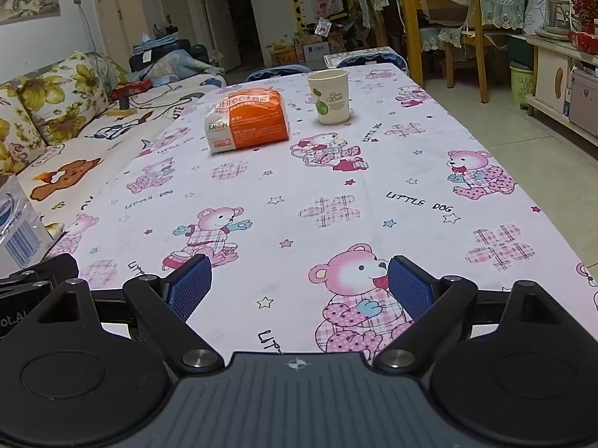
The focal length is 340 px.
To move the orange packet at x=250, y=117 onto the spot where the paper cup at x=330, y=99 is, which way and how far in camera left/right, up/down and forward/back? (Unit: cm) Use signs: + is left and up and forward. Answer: [-10, +3, +2]
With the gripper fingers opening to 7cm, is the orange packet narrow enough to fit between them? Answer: nope
